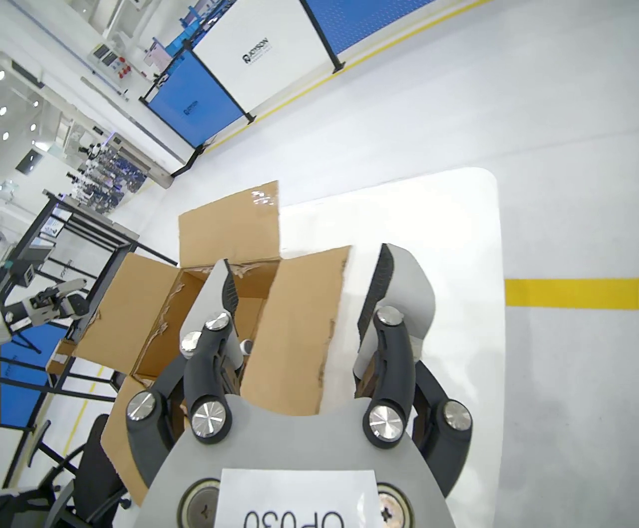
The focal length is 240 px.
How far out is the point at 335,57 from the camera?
2.412 meters

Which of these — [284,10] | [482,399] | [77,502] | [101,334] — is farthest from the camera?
[284,10]

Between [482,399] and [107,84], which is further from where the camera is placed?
[107,84]

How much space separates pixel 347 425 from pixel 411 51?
8.928 feet

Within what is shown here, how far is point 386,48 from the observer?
217.5 cm

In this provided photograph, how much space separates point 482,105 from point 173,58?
11.265ft

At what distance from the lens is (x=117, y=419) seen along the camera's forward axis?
0.390 metres

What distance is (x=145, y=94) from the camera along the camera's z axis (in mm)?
3310

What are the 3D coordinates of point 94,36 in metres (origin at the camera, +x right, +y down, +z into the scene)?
(-2.653, -2.833, 2.709)

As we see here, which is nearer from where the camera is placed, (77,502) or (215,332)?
(215,332)

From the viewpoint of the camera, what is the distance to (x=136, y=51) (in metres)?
3.474

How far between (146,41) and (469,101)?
463.1cm

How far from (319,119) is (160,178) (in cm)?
306.1

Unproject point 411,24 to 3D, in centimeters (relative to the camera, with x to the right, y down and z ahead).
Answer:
(100.4, -220.1, 203.9)

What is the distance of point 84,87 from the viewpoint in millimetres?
2859

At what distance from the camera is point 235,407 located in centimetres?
6.4

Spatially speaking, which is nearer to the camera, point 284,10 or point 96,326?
point 96,326

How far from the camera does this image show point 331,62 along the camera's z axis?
2529mm

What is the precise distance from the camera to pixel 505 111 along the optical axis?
1.111 metres

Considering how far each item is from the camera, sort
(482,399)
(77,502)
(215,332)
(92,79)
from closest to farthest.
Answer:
(215,332)
(482,399)
(77,502)
(92,79)

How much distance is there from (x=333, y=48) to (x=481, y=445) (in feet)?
10.494

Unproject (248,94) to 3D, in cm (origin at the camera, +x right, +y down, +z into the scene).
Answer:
(-72.8, -211.2, 299.3)

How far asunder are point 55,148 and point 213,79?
369.0 centimetres
